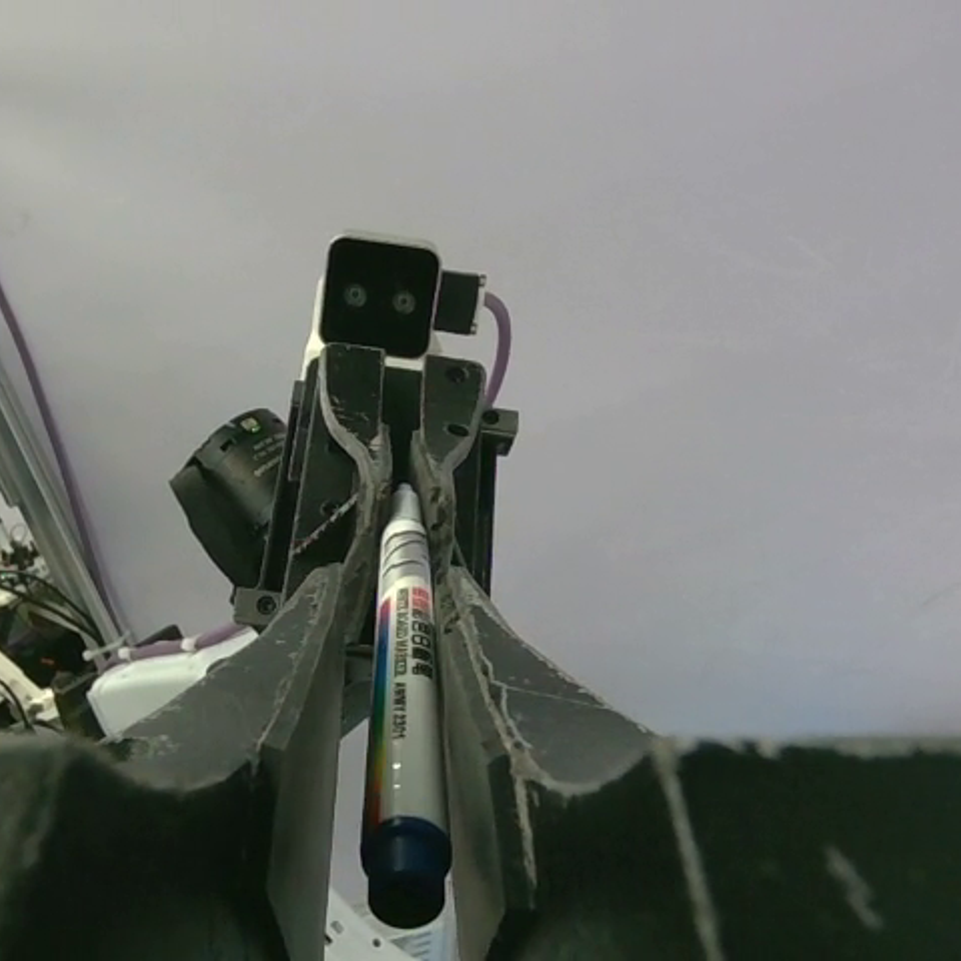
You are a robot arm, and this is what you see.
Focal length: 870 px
Query: Q: how far are the fingertips from the small blue marker cap at 405,845? [mm]
Result: 63 mm
